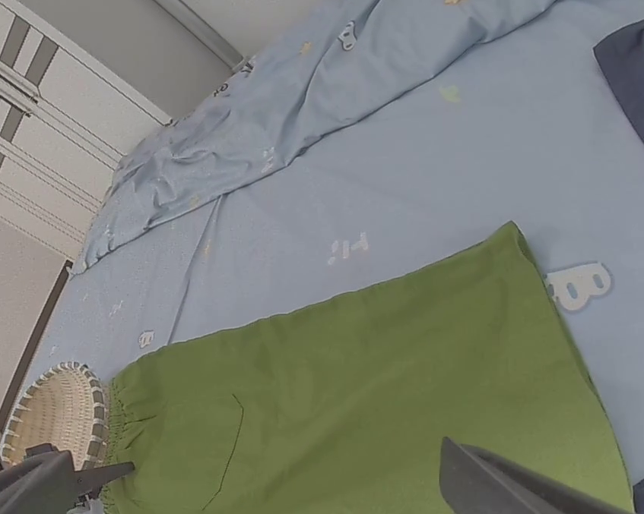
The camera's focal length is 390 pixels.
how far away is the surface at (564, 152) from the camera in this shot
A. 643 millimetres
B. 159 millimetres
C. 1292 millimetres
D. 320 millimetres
D
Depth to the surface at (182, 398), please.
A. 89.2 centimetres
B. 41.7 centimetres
B
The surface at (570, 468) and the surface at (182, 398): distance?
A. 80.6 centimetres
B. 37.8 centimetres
B
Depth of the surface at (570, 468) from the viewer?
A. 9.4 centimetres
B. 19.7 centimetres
B
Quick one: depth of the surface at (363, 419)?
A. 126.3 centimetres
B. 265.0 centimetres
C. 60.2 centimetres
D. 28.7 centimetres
D
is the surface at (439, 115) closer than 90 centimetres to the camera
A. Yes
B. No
A
